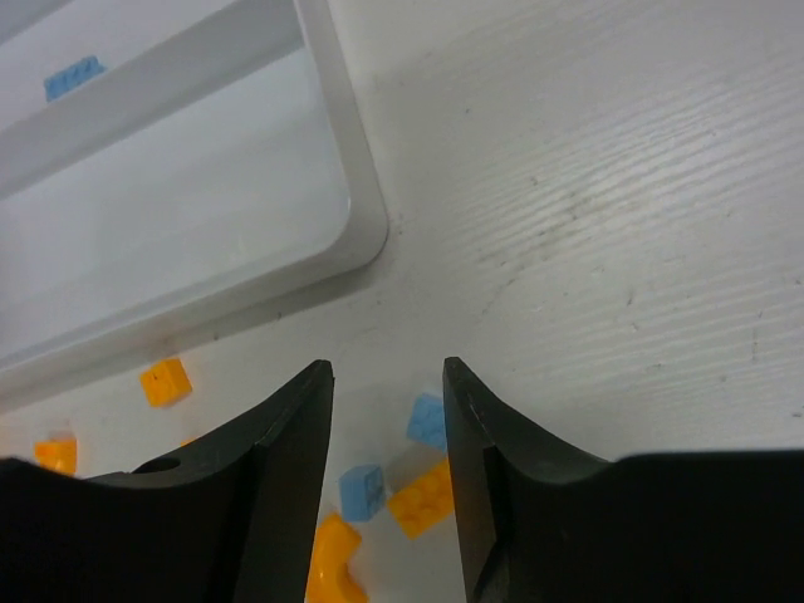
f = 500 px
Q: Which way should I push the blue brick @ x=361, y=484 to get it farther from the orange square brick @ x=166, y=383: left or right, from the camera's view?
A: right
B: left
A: A
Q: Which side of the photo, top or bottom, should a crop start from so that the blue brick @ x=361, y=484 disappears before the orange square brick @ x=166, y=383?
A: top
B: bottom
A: B
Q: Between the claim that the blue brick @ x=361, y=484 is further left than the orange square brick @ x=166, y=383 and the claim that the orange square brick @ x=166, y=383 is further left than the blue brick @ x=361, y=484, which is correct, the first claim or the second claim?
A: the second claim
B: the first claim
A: A
